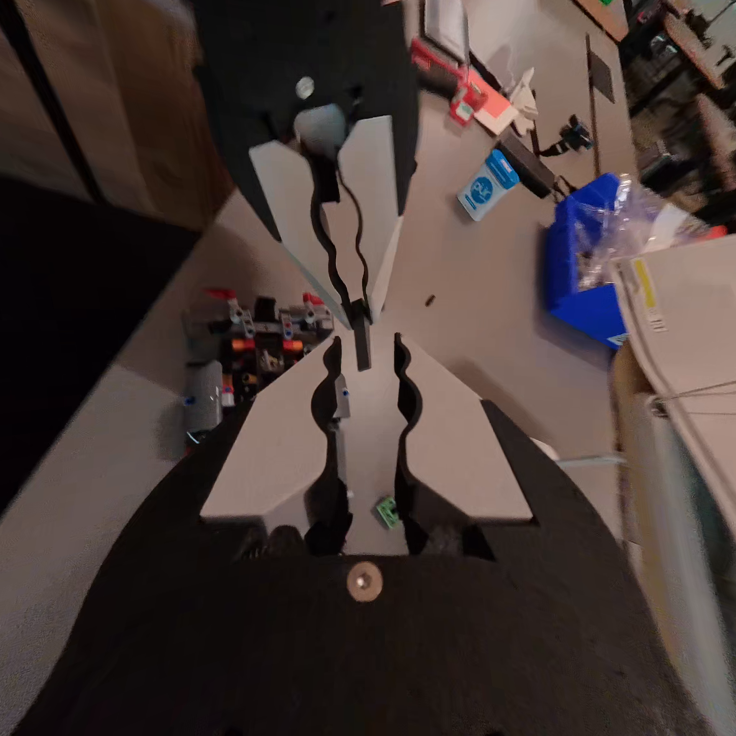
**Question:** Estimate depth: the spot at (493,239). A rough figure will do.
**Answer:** 47 centimetres

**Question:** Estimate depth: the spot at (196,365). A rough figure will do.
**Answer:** 24 centimetres

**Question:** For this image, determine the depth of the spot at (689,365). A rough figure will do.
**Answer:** 19 centimetres

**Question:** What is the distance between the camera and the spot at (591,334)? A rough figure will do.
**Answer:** 49 centimetres

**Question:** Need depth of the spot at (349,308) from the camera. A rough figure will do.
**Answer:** 18 centimetres

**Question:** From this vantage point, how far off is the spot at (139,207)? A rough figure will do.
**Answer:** 101 centimetres

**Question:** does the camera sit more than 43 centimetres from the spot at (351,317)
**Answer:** no

